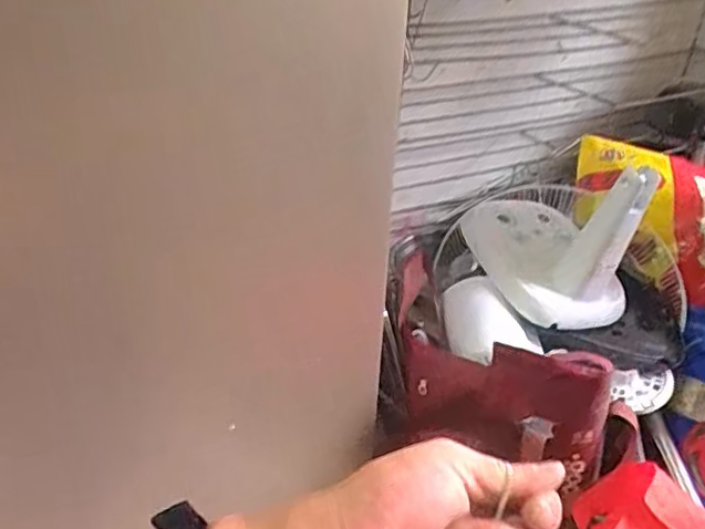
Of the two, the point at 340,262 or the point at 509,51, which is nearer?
the point at 340,262

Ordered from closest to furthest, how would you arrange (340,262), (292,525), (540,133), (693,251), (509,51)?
(292,525)
(340,262)
(693,251)
(509,51)
(540,133)

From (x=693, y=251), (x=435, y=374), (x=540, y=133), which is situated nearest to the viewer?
(x=435, y=374)

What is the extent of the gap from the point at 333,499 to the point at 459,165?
1246 mm

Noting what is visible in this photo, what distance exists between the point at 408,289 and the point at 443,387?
14.7 cm

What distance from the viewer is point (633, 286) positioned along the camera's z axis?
93.0 centimetres

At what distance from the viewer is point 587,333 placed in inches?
33.93

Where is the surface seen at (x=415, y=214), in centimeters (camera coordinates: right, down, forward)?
(14.4, -11.5, 155.9)

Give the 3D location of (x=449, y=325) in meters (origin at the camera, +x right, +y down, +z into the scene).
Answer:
(0.131, 0.082, 0.917)

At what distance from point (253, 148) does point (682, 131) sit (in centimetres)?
145.7

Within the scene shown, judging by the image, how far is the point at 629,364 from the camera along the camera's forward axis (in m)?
0.872

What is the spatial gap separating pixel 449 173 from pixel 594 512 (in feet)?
2.872

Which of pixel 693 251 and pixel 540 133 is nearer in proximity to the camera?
pixel 693 251

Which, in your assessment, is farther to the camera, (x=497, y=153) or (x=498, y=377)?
(x=497, y=153)

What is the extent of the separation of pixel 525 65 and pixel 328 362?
0.984 metres

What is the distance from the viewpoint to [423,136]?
1.391 metres

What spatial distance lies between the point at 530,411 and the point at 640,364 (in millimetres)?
237

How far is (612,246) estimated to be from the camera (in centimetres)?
81.8

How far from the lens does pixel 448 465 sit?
13.22 inches

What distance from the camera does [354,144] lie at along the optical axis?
584mm

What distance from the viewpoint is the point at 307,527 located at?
0.325 meters

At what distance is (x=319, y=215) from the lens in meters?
0.622

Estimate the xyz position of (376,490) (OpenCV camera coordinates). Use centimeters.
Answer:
(1.2, 10.9, 32.9)
